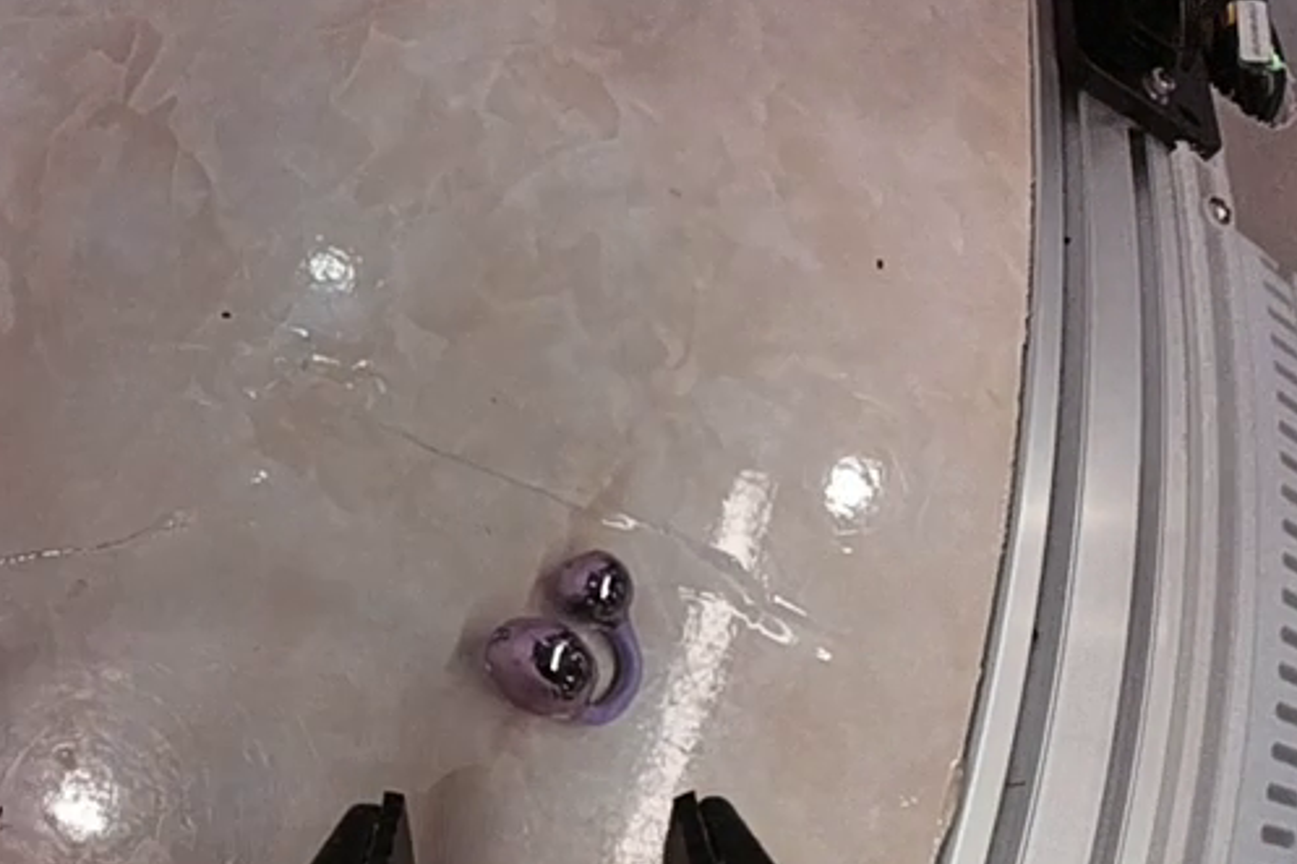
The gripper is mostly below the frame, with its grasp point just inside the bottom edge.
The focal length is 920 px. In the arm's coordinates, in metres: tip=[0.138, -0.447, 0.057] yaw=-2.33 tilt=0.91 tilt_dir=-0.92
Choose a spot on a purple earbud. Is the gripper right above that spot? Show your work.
Purple earbud: at (538, 661)
Going straight down, the gripper lands at: (478, 824)
Offset right in the image: about 0.008 m
Offset up in the image: about 0.026 m
Image right, in the arm's axes = (cos(yaw), sin(yaw)) = (cos(-2.33), sin(-2.33)) = (-0.688, -0.725)
Image up, in the arm's axes = (-sin(yaw), cos(yaw)) = (0.725, -0.688)
Move = offset right * image right + offset up * image up = 0.008 * (-0.688, -0.725) + 0.026 * (0.725, -0.688) = (0.013, -0.024) m
Goal = tip + move = (0.138, -0.447) + (0.013, -0.024) = (0.151, -0.471) m
Distance to move = sqrt(0.013^2 + (-0.024)^2) = 0.027 m
Lined up (within 0.02 m)? 0.027 >= 0.02, so no
